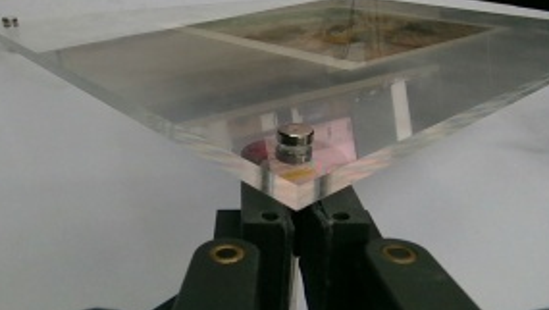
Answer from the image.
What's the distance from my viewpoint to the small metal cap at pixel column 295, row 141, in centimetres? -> 9.1 cm
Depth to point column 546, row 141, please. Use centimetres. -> 33.8 cm
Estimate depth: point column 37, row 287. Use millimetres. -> 138 mm
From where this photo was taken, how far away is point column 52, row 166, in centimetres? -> 17.8 cm
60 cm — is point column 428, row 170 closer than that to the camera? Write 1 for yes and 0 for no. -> 1
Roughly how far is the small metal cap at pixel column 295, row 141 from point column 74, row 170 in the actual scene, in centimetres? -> 13.0 cm
